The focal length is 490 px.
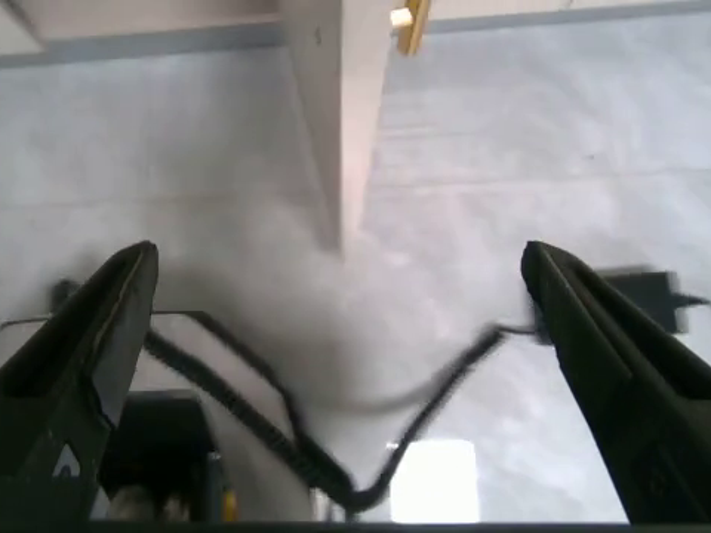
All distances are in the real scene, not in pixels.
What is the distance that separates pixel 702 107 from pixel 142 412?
968 millimetres

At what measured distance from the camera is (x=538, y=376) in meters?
0.77

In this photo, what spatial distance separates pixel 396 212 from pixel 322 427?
36.6 centimetres

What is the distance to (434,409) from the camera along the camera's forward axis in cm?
76.2

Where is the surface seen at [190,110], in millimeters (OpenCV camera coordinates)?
(-291, -275, 829)

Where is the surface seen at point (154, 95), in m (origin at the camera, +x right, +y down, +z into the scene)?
(-0.356, -0.304, 0.827)

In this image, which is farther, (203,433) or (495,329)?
(495,329)

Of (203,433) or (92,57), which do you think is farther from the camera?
(92,57)

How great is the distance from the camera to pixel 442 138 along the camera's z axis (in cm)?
84.2

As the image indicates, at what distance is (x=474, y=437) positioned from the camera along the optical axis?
75.3 centimetres

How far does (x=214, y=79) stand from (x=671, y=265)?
81.4cm

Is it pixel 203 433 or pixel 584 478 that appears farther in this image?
pixel 584 478

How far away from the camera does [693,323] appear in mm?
804

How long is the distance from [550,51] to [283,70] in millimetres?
455

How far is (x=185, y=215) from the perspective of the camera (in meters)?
0.81

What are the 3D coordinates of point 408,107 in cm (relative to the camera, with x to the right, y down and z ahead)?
(8.8, -27.3, 84.4)

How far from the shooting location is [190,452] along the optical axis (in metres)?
0.52

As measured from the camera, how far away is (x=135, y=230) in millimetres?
799

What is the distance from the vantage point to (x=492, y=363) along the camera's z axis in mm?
773

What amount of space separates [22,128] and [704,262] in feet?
3.85

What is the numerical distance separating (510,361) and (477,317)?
0.08 metres
